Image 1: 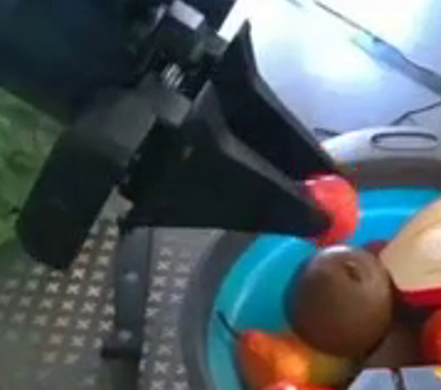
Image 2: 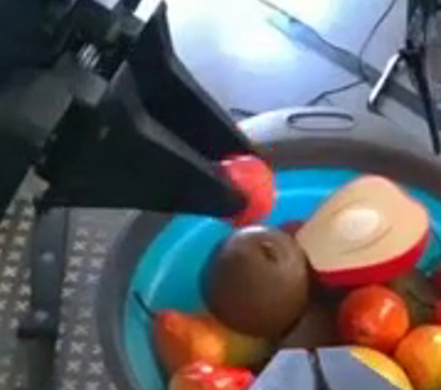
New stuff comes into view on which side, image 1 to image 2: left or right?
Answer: Right.
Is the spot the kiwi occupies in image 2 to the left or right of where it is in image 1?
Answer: Left.
